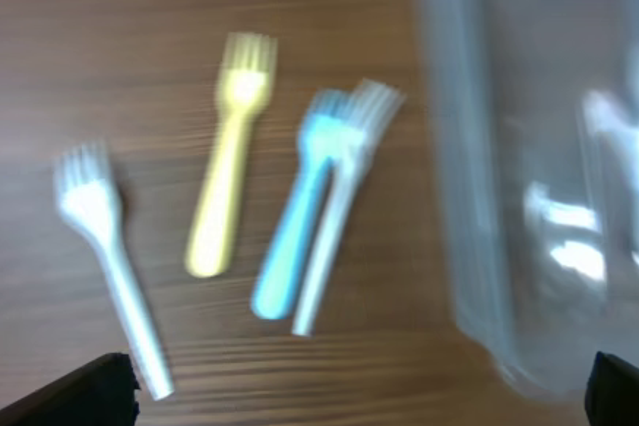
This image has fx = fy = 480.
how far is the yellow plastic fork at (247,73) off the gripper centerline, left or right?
7.7 centimeters left.
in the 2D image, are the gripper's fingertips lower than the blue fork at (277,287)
Yes.
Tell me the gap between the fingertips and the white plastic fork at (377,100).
Estimated at 25.9 centimeters.
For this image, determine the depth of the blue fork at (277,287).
Roughly 30.3 centimeters from the viewpoint.
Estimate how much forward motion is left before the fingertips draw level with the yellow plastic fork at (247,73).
25.4 centimeters or so.
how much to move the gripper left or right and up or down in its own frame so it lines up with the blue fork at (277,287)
Shift 5.4 centimeters left and 10.6 centimeters down.
